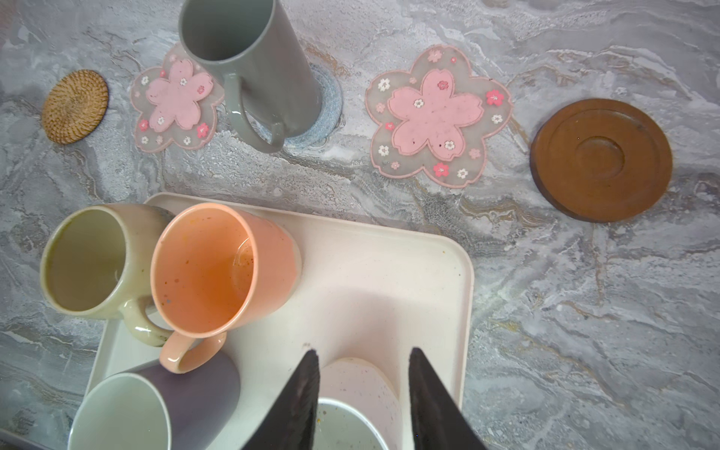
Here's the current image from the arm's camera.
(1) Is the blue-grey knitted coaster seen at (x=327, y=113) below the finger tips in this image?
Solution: No
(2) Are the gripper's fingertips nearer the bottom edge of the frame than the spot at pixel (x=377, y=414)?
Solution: No
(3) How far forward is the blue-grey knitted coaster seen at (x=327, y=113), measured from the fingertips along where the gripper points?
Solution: About 25.0 centimetres
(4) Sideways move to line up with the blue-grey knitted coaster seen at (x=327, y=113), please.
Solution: Left by 3.6 centimetres
